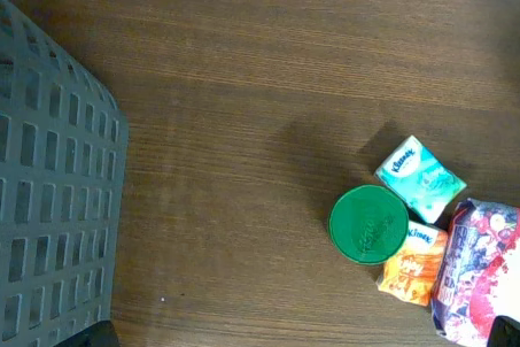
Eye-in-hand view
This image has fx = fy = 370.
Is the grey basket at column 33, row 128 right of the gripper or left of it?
From what I can see, left.

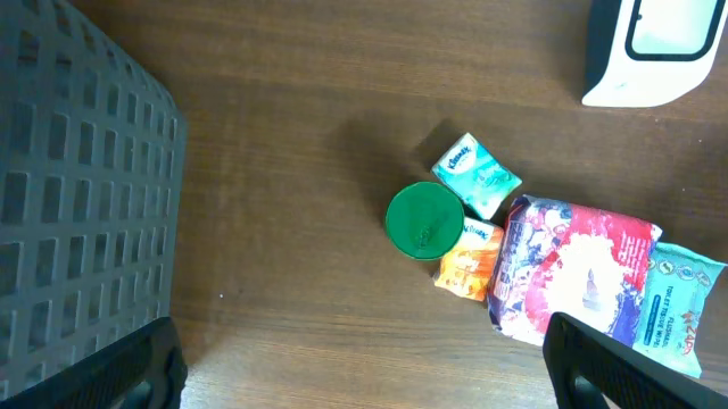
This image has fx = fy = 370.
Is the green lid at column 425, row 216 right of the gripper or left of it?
From what I can see, right.

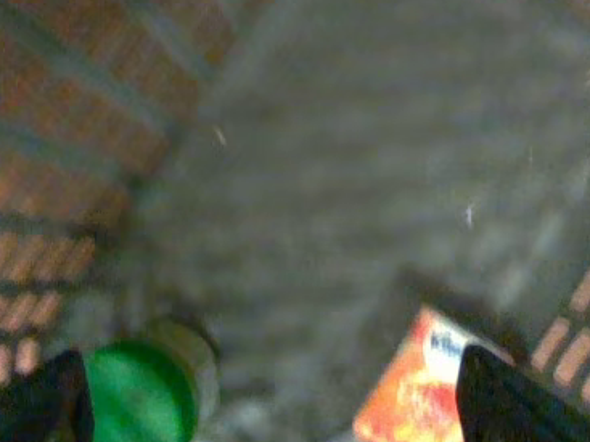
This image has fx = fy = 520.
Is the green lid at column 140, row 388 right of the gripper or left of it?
From what I can see, left.

